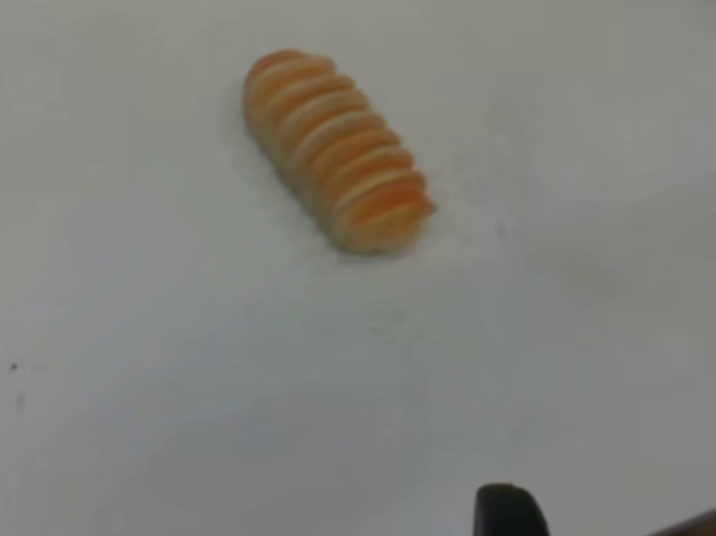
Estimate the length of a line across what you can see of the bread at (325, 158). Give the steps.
Physical size ≈ 6.5 cm
Edge pixels: (289, 188), (380, 115)
Apparent size = √((380 − 289)² + (188 − 115)²) = 117 px
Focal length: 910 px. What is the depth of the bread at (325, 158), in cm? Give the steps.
Depth = focal length × physical size / apparent size = 910 × 6.5 / 117 = 50.6 cm
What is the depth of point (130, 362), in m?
0.480
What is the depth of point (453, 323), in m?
0.481
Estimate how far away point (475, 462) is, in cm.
44.4
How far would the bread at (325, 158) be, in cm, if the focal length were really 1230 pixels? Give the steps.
Depth = focal length × physical size / apparent size = 1230 × 6.5 / 117 = 68.3 cm
